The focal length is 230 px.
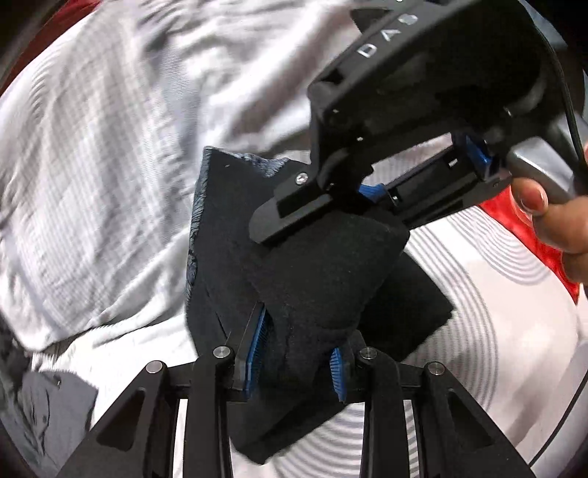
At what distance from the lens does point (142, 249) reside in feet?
0.908

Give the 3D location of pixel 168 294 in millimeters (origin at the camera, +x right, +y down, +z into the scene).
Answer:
(-194, 69, 309)

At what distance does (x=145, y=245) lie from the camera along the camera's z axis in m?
0.277

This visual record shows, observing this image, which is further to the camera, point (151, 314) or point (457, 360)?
point (151, 314)

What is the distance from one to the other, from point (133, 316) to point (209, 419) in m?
0.374

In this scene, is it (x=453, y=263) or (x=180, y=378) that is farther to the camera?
(x=453, y=263)

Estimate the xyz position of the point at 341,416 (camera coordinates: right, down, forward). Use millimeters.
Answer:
(57, 192, 206)

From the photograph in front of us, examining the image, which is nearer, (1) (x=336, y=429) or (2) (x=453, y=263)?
(1) (x=336, y=429)

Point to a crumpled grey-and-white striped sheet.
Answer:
[110,147]

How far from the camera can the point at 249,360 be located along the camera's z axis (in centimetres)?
7.5

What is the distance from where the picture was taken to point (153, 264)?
0.949 ft

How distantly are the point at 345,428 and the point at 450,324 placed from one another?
0.608 feet

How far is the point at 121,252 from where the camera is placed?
0.873 feet

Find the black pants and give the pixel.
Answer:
(323, 279)

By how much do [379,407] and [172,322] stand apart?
353mm

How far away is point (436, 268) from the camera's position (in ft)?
0.975

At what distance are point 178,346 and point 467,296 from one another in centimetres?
44.0

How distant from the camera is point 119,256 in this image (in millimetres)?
267

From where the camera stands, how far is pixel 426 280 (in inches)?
10.82
